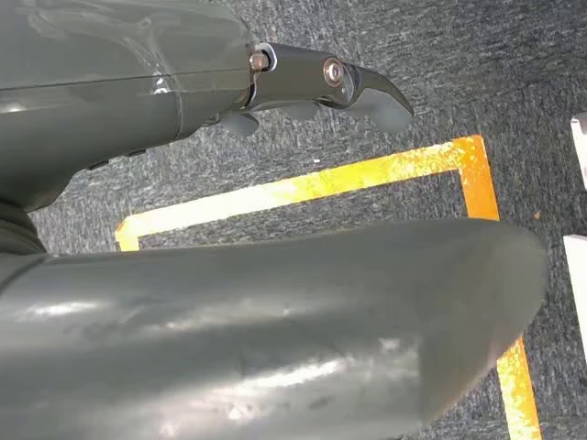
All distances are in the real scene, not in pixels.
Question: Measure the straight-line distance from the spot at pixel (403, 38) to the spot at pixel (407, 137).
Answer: 0.132 metres

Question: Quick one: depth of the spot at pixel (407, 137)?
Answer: 0.542 metres

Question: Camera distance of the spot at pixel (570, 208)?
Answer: 0.493 metres

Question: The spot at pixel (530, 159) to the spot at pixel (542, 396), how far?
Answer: 0.311 metres

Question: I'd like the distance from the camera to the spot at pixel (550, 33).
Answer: 0.487 metres

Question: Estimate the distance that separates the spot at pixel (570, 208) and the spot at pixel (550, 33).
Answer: 0.220 metres

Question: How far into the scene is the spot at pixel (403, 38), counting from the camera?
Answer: 0.535 metres

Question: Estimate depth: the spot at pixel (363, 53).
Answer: 0.550 metres

